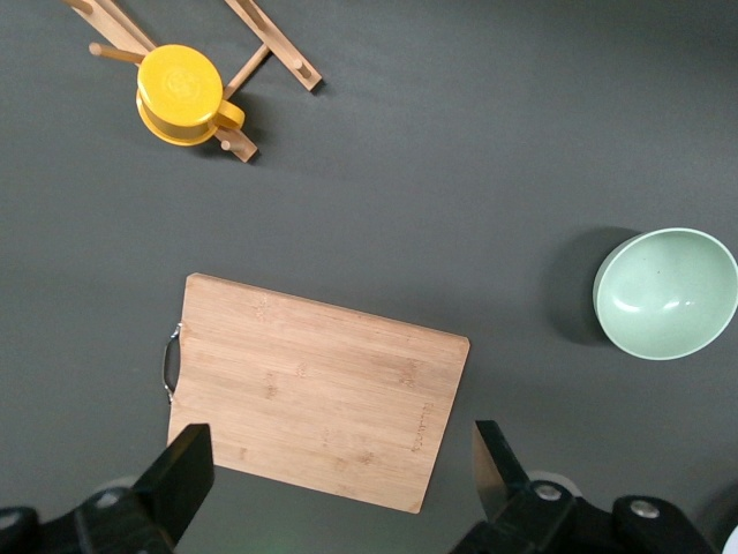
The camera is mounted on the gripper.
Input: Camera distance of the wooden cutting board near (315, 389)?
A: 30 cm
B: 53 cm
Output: B
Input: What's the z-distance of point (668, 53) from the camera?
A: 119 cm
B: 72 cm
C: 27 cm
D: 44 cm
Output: D
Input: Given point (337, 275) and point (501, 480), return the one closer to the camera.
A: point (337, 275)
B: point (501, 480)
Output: B
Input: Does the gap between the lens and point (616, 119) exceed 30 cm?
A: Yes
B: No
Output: A
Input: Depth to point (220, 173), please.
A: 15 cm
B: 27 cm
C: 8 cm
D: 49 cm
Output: D
